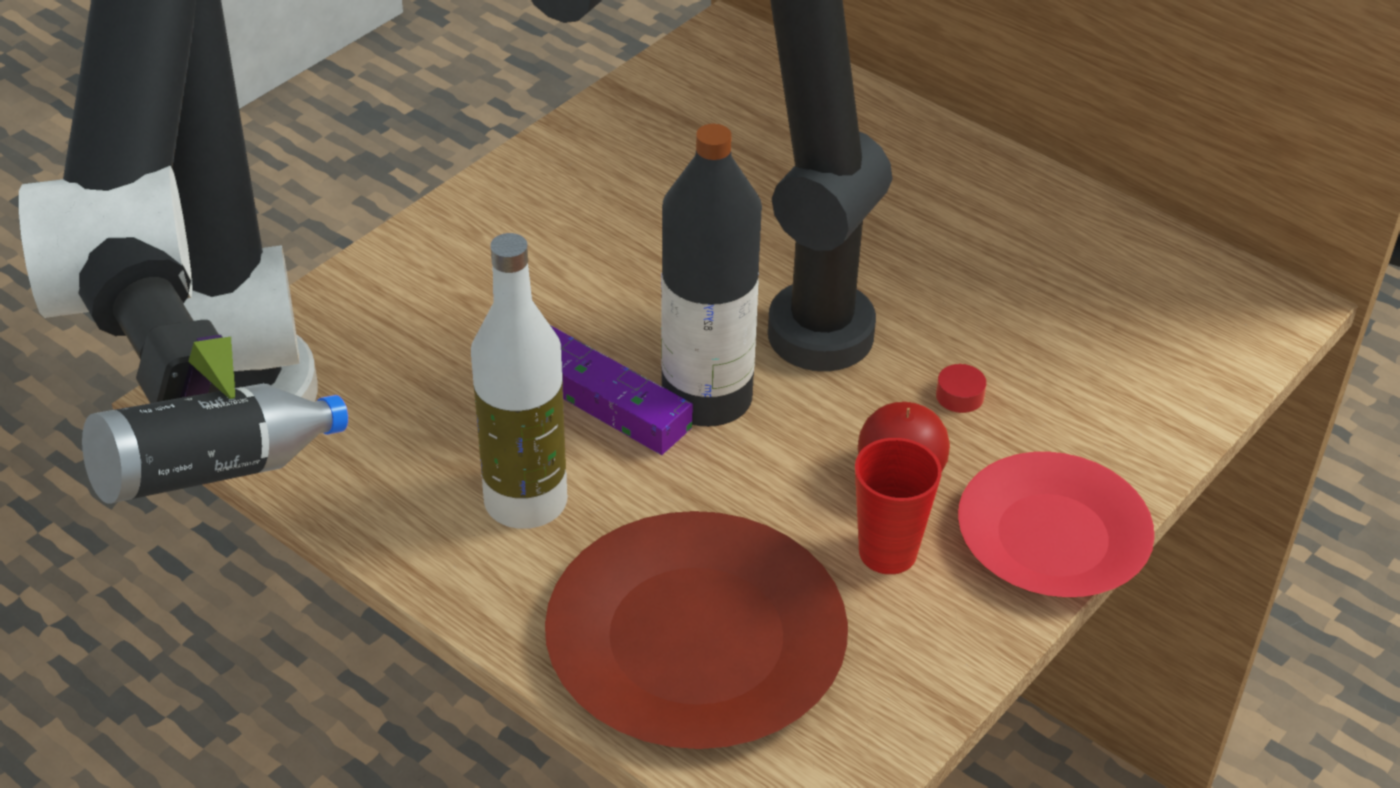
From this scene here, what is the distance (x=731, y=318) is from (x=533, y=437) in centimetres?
21.8

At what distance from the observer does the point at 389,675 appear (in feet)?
9.14

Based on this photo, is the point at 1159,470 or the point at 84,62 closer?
the point at 84,62

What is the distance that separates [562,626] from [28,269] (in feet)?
1.72

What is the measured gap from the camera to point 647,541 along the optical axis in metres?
1.77

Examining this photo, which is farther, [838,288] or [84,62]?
[838,288]

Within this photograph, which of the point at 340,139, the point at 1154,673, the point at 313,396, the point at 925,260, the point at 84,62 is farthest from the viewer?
the point at 340,139

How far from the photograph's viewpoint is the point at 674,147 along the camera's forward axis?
220.3cm

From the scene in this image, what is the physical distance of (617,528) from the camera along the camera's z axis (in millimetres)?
1778

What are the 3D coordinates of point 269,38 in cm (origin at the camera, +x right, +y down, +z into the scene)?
(-79.1, -65.4, 368.3)

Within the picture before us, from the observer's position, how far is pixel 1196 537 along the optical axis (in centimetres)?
237.5

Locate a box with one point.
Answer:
[622, 396]

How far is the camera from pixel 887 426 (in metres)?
1.80

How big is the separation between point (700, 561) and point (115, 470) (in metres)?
0.53

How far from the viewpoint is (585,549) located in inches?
69.29

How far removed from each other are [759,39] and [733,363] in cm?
63.9

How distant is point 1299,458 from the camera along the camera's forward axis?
2.20 meters

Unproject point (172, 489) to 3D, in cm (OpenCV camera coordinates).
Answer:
(-39.7, 7.2, 150.6)
